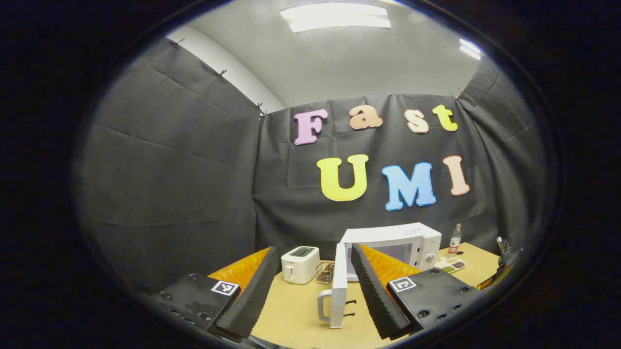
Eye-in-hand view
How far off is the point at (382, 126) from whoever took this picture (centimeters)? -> ~100.5 cm
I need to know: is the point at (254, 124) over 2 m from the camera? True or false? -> false
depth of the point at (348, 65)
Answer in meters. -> ~1.734 m
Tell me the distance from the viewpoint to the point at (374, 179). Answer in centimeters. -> ~92.1 cm
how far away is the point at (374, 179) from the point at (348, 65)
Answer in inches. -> ~84.4 in
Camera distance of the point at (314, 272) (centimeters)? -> ~64.0 cm
